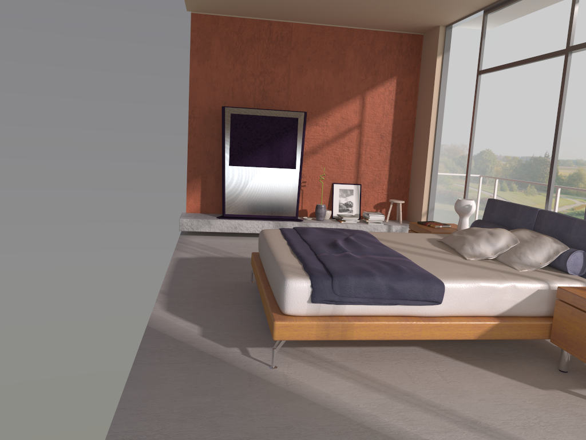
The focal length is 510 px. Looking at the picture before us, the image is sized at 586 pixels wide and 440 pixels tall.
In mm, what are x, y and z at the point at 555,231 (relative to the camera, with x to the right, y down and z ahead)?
(2131, 91, 4122)

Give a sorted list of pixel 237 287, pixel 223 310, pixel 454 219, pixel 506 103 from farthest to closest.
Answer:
1. pixel 454 219
2. pixel 506 103
3. pixel 237 287
4. pixel 223 310

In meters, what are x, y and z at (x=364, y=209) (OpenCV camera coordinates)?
(1.14, -0.17, 8.06)

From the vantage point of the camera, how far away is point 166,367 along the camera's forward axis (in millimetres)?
3118

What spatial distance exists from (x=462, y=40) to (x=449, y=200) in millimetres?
7264

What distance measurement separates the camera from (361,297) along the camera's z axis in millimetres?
3237

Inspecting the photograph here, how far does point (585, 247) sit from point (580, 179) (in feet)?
66.0

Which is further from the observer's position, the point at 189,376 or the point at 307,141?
the point at 307,141

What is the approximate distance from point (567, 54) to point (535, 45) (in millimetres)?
19479

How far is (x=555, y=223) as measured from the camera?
4137mm

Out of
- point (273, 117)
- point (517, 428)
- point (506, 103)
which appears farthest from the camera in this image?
point (506, 103)

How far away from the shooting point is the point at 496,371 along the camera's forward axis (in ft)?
10.9

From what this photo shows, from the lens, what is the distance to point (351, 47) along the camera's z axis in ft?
25.0

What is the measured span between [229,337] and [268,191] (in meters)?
3.88

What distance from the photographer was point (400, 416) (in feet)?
8.88

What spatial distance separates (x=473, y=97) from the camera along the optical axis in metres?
23.0

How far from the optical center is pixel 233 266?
5.70 metres

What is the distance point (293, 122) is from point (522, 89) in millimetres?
18254

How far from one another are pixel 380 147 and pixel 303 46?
1931 millimetres

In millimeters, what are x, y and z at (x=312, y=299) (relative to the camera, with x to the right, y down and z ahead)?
(124, 498, 3191)

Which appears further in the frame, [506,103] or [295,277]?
[506,103]

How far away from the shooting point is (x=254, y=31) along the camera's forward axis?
24.2 ft

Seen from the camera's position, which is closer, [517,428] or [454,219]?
[517,428]
